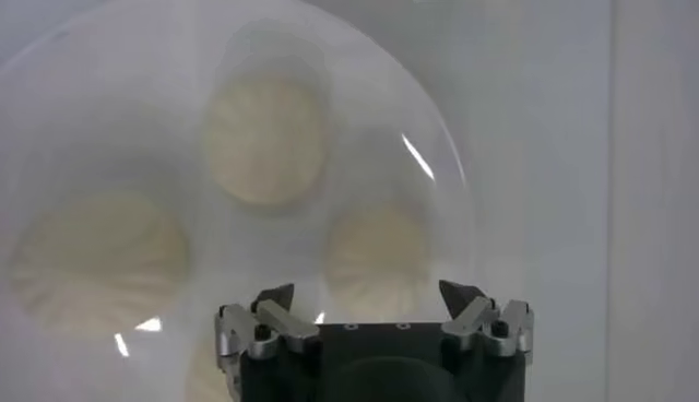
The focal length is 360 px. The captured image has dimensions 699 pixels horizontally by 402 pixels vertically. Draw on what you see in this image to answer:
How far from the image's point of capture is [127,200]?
0.213 m

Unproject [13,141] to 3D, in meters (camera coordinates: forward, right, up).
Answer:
(0.188, -0.179, 0.035)

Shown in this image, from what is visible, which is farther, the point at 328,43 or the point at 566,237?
the point at 566,237

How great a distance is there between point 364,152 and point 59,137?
0.182 metres

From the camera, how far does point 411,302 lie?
27.4 cm

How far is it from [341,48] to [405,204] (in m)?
0.117

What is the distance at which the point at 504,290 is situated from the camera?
0.310 metres

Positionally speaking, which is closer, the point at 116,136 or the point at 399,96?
the point at 116,136

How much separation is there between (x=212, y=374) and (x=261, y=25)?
0.728 ft

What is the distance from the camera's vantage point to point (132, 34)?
19.9 centimetres

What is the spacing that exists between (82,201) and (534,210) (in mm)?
339

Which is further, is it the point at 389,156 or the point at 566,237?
the point at 566,237

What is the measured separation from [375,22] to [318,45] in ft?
0.210

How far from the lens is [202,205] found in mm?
228

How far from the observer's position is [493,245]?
30.5 cm

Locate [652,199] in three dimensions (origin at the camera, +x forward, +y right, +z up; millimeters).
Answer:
(331, 279, 8)

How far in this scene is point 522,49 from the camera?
12.39 inches

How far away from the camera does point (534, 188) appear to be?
321 mm

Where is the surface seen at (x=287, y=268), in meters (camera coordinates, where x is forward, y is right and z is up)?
(0.247, -0.044, -0.041)

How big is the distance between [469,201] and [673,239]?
0.687 feet

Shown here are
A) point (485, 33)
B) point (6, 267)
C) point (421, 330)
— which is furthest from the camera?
point (485, 33)

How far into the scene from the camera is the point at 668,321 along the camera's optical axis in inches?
13.00

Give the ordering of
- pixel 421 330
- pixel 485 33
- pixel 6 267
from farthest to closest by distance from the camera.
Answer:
pixel 485 33, pixel 6 267, pixel 421 330
